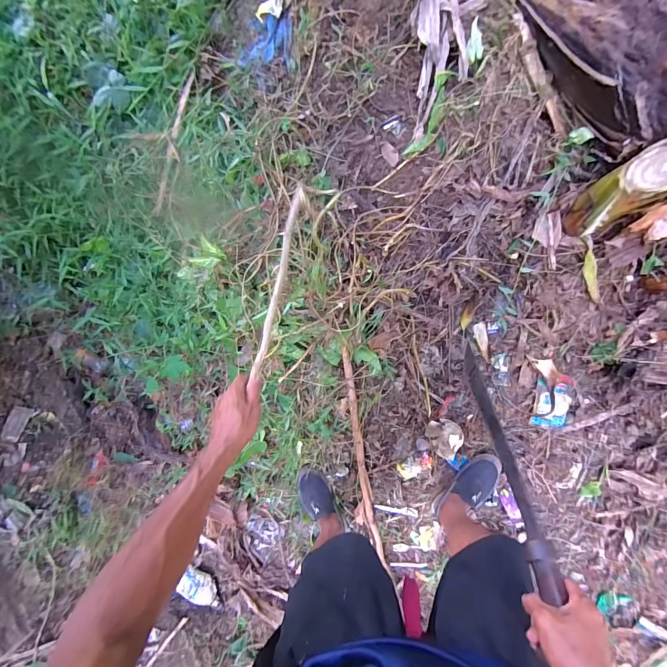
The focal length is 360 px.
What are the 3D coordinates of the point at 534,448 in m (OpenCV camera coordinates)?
(0.602, 0.345, 1.060)

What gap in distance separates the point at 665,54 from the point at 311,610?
1.06 m

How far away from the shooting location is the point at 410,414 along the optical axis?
1108 millimetres

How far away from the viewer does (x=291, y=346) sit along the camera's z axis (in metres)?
1.09

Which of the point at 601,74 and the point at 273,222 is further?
the point at 273,222

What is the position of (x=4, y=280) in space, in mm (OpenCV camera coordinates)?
(-1177, -189, 1291)

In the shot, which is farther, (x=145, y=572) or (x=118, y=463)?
(x=118, y=463)

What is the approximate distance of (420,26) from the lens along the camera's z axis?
2.564 ft

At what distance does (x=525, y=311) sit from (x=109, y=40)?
137.6 cm

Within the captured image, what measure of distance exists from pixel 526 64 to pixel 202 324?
109.8 cm

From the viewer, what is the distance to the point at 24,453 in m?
1.26

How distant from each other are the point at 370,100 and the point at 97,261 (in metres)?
0.99

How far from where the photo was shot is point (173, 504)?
448 millimetres

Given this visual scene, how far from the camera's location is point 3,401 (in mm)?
1294

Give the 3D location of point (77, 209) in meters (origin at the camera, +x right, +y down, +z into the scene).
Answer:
(-0.822, -0.399, 1.154)

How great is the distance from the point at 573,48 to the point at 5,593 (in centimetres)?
155.3

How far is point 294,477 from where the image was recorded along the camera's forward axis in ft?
3.89

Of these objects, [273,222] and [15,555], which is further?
[15,555]

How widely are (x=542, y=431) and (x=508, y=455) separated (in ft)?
1.75

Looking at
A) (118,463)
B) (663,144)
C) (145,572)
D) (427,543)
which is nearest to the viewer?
(145,572)

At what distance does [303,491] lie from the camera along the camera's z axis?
1.18 m

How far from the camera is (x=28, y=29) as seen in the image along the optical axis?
3.399ft

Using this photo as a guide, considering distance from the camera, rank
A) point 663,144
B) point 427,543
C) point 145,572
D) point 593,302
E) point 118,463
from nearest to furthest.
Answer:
point 145,572 → point 663,144 → point 593,302 → point 427,543 → point 118,463
